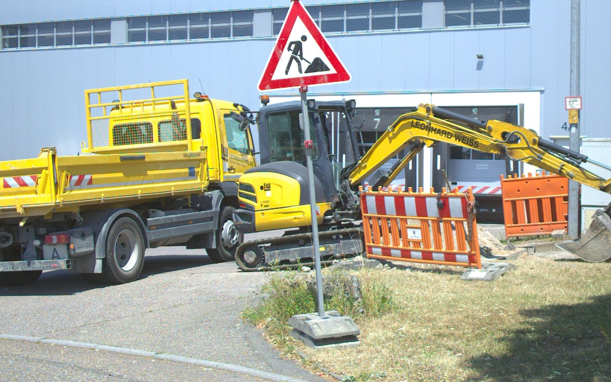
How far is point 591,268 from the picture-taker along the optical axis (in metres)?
13.5

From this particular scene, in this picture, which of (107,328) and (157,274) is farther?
(157,274)

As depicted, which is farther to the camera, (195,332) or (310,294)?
(195,332)

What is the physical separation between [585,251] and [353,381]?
6.58 meters

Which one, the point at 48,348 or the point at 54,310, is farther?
the point at 54,310

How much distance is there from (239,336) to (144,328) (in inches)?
57.7

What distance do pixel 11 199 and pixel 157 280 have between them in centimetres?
239

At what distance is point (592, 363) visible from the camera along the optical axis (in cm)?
791

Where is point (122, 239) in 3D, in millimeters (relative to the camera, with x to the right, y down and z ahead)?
(-2557, 676, 15600)

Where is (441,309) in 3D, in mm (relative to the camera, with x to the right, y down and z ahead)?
(1354, 1169, 11103)

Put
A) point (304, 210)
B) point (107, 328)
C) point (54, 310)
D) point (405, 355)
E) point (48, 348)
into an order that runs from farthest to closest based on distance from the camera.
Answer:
point (304, 210)
point (54, 310)
point (107, 328)
point (48, 348)
point (405, 355)

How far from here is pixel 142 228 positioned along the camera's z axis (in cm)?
1607

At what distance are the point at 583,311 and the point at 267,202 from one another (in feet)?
22.3

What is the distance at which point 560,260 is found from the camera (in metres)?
14.2

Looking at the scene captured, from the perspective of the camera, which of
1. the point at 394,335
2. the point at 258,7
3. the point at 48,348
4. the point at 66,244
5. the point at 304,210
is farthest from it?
the point at 258,7

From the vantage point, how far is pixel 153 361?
32.5 ft

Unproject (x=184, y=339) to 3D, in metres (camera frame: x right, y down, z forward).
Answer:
(-1.17, 1.43, 10.79)

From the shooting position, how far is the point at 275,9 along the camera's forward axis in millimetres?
46266

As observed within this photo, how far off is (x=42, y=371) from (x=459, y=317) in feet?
12.5

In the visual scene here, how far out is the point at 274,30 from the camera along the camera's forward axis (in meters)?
46.2

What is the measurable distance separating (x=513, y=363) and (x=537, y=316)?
7.43ft

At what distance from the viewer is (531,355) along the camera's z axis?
8397 millimetres

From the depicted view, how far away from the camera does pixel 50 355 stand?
10.5 m
